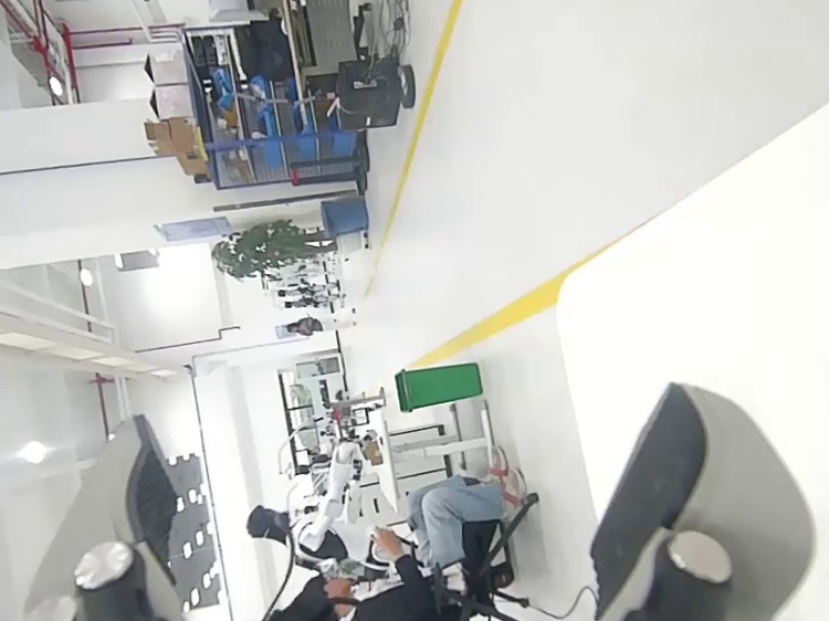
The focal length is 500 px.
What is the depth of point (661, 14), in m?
1.165
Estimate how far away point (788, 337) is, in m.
0.277
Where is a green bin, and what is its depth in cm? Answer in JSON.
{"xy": [448, 382], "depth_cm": 277.2}
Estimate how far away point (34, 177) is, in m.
4.519
